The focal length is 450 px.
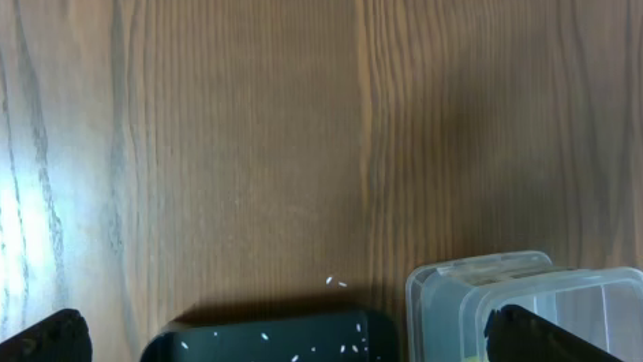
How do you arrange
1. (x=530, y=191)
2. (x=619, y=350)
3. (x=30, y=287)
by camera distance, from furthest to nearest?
1. (x=530, y=191)
2. (x=619, y=350)
3. (x=30, y=287)

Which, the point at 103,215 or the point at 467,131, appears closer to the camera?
the point at 103,215

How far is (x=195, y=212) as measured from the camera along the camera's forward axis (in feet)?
1.106

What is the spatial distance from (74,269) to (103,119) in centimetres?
11.3

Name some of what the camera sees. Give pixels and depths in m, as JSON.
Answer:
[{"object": "wooden worktop", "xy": [254, 90], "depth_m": 0.348}]

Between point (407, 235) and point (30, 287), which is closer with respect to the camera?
point (30, 287)

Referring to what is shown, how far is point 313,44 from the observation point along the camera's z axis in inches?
14.23

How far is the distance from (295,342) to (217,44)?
0.800 ft

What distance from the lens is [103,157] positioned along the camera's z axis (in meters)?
0.317

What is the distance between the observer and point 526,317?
3.50 inches

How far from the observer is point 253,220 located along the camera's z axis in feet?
1.149

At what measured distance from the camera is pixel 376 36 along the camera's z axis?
1.237 ft

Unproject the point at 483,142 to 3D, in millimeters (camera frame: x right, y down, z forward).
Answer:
(144, -34, 408)

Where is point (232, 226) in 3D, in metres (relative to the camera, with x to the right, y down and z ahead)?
(-0.070, 0.035, 0.345)

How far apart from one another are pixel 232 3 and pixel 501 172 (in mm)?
276

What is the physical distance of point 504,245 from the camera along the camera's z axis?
0.413 m

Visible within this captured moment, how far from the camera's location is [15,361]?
0.220 ft

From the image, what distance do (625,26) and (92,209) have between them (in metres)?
0.513
